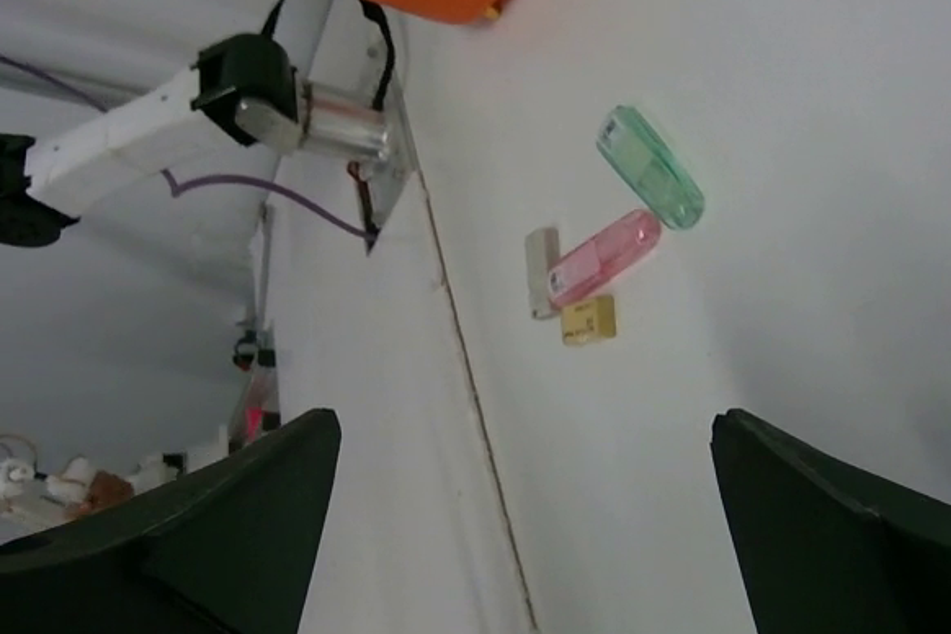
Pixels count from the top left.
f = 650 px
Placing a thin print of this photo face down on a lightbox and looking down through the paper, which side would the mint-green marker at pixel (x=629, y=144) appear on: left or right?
Left.
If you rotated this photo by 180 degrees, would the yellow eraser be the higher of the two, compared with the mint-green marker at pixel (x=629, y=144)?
Yes.
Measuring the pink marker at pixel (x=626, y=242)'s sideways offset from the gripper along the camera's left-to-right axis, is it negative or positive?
Positive.
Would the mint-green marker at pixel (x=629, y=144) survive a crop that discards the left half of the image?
Yes.
